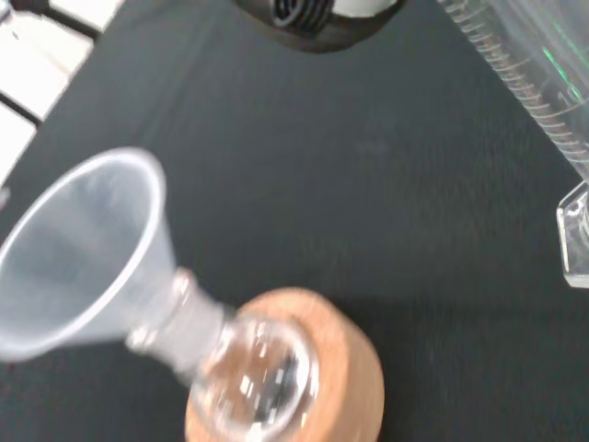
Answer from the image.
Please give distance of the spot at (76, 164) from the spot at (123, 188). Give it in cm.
39.7 cm
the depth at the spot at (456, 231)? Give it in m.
0.255 m
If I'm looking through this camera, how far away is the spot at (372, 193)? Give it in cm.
29.9 cm
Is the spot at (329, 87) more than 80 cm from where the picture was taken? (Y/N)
N
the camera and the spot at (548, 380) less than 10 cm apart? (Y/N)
N
